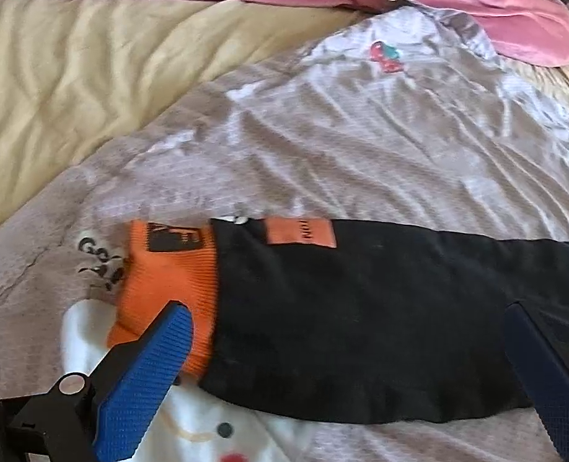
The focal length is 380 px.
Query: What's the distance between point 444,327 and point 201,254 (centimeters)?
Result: 14.5 centimeters
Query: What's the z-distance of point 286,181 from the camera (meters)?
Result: 0.261 meters
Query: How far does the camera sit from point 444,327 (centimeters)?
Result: 20.8 centimeters
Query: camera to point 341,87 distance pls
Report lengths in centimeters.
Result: 35.2 centimeters
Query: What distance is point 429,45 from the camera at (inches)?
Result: 19.8 inches
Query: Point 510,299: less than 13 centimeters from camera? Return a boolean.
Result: false
